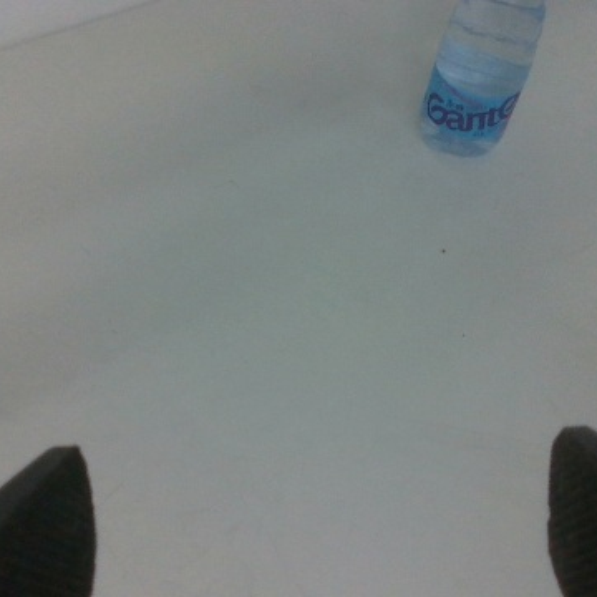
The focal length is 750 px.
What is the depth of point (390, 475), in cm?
40.8
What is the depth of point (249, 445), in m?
0.412
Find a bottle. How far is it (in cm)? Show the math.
Location: (478, 75)
Edges: (437, 57), (524, 85)
Size in pixels = √((524 - 437)² + (85 - 57)²) = 91 px
True size ≈ 6.2 cm
Distance from the camera = focal length · true size / size in pixels = 750 · 6.2 / 91 = 51.1 cm
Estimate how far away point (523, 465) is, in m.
0.418
